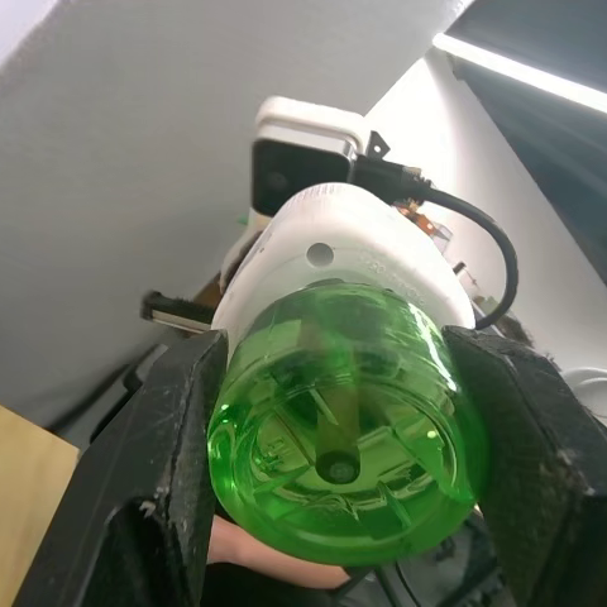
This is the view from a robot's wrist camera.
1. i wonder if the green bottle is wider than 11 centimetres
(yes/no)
No
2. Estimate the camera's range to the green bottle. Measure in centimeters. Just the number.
8
